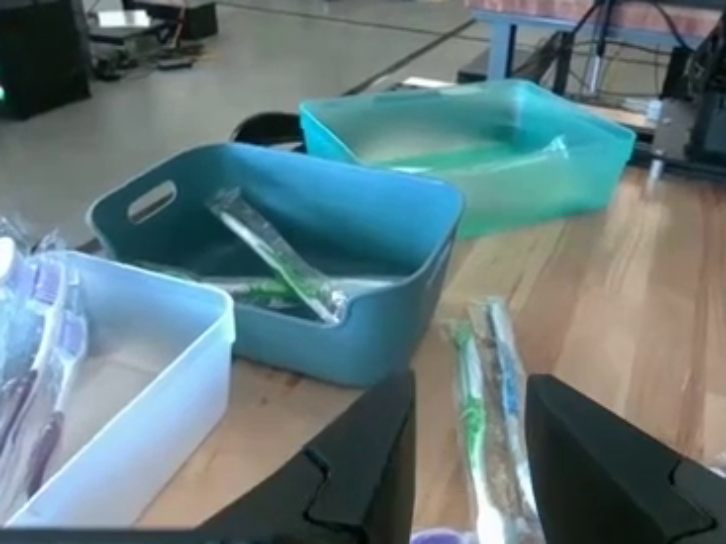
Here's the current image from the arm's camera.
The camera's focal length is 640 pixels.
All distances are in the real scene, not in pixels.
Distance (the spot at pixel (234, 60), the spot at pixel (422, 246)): 416.9 cm
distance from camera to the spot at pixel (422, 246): 44.1 cm
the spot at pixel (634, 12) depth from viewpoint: 152.8 cm
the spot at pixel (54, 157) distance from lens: 292.7 cm
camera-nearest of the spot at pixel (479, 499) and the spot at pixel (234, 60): the spot at pixel (479, 499)
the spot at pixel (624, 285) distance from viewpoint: 46.4 cm
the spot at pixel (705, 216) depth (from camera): 56.2 cm
